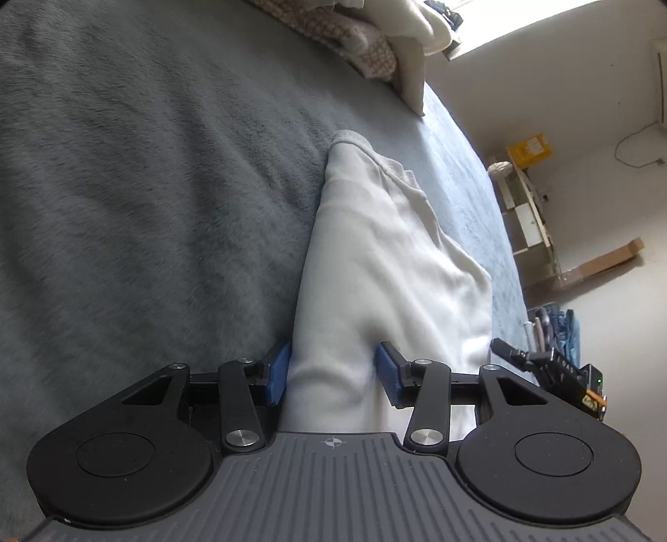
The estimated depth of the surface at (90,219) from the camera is 9.1cm.
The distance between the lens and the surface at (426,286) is 22.3cm.
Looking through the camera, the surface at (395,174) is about 23.8cm away.
